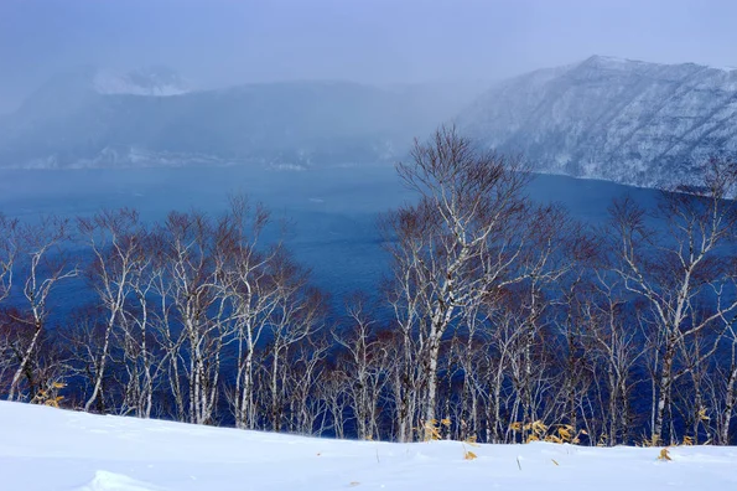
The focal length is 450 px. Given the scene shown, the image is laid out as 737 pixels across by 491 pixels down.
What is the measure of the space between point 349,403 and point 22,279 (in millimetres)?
35695

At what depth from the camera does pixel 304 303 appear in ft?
76.7

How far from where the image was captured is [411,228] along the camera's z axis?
1466cm

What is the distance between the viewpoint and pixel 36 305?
55.8ft

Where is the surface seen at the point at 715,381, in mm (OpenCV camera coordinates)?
(20216, 7907, 26290)

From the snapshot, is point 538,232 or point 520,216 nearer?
point 520,216

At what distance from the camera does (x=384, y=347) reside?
23.2 m

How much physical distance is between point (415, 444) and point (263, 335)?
3303cm

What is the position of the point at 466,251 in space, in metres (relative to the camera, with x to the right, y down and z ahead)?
(2.47, 0.14, 11.39)

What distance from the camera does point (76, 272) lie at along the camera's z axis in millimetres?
21232

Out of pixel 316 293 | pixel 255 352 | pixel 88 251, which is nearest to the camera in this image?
pixel 316 293

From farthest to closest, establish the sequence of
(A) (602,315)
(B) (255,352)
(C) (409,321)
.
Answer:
(B) (255,352), (A) (602,315), (C) (409,321)

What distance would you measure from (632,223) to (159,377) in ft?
102

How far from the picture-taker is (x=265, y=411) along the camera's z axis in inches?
1078

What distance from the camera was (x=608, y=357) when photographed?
22.4 metres

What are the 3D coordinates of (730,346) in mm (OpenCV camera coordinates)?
(25385, 7087, 31656)

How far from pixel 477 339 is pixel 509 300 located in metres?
9.28

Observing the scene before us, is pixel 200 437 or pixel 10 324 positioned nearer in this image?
pixel 200 437

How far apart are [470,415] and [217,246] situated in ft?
52.0

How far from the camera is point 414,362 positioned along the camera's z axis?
70.7ft

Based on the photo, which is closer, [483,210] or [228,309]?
[483,210]

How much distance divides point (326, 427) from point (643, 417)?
19.0m

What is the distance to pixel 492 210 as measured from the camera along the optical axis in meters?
13.1
